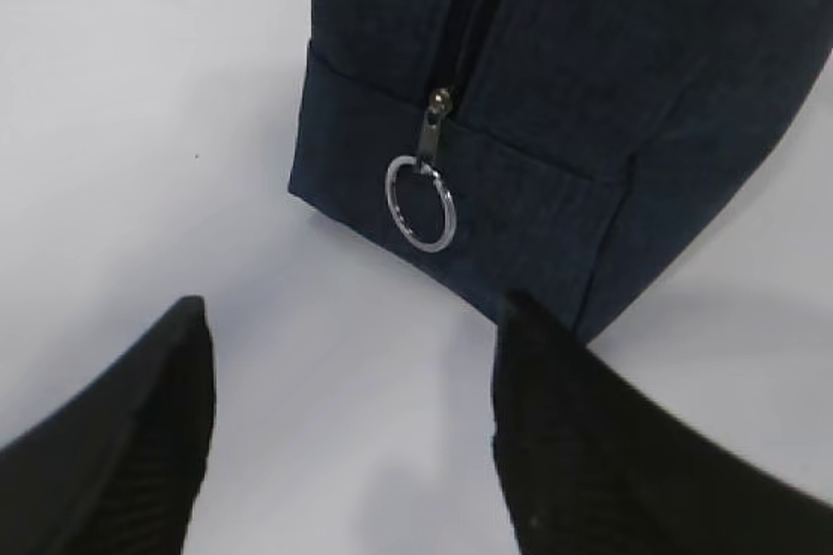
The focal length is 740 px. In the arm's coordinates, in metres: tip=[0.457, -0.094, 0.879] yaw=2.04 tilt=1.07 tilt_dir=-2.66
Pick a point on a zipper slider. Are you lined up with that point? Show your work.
Zipper slider: pixel (439, 103)
Spot straight below the gripper: (351, 530)
Gap right in the picture ≈ 0.026 m
Gap up in the picture ≈ 0.084 m
Picture right, in the arm's axes = (cos(yaw), sin(yaw)) = (cos(2.04), sin(2.04)) = (-0.452, 0.892)
Picture up, in the arm's axes = (-sin(yaw), cos(yaw)) = (-0.892, -0.452)
Move = gap right * picture right + gap up * picture up = 0.026 * (-0.452, 0.892) + 0.084 * (-0.892, -0.452) = (-0.087, -0.015) m
Goal = tip + move = (0.457, -0.094) + (-0.087, -0.015) = (0.370, -0.109) m
Length of the move = sqrt((-0.087)^2 + (-0.015)^2) = 0.088 m
Lined up (within 0.02 m)? 0.088 >= 0.02, so no
